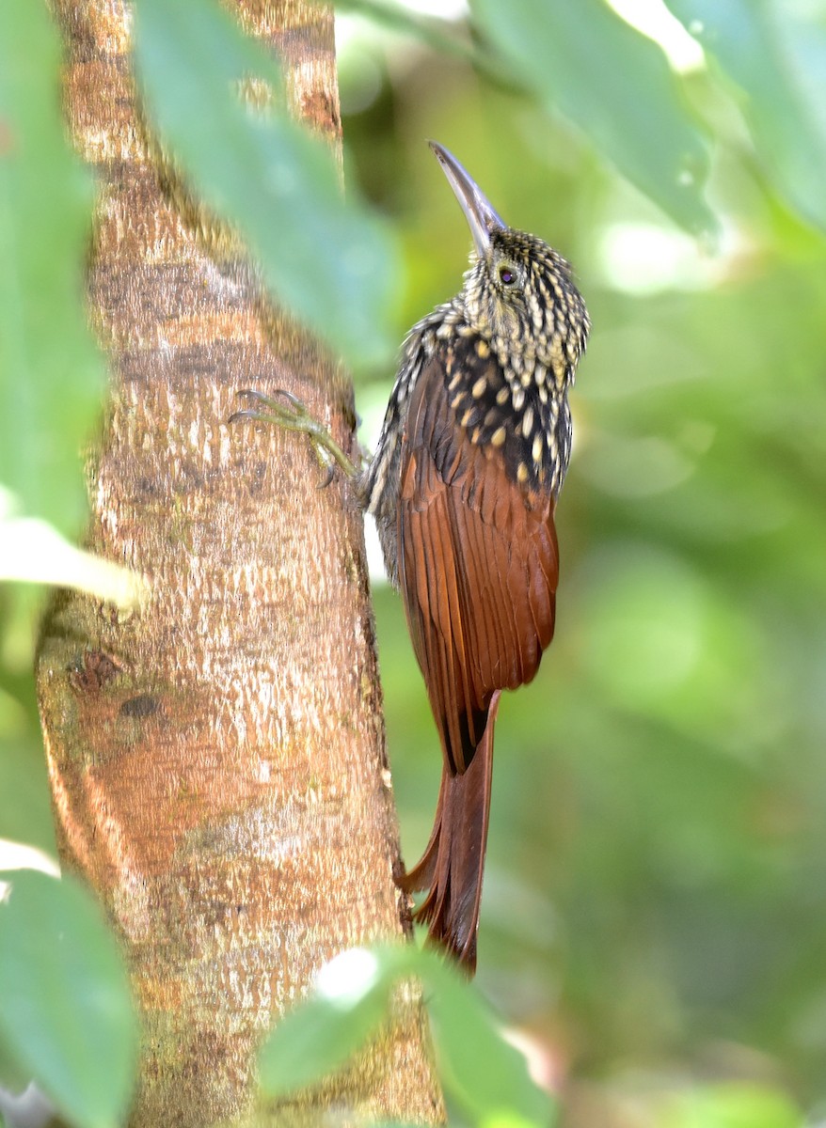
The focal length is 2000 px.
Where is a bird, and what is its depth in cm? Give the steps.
Position in the image: (473, 519)
Edges: (451, 152), (451, 953)
Size in pixels = 953 - 152 = 801 px
Real size: about 20.5 cm
Depth = focal length * real size / size in pixels = 2000 * 20.5 / 801 = 51.2 cm
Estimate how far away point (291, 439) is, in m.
0.399
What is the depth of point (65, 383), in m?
0.260
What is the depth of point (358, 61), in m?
0.625
